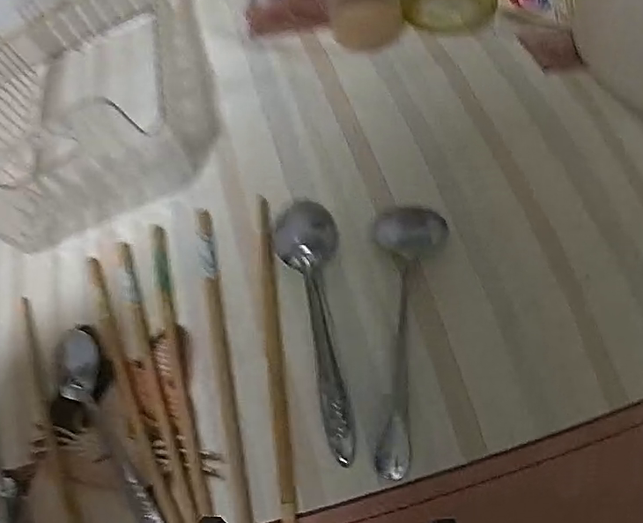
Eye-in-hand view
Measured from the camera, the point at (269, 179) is 13.5in away.
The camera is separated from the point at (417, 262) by 11.7in.
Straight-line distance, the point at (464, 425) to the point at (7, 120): 18.7in.
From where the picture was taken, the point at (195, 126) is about 15.0in away.
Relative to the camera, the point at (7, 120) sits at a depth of 17.7in.
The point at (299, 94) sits 14.8in from the camera.
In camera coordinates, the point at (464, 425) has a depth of 9.9in.
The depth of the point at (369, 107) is 14.1in.
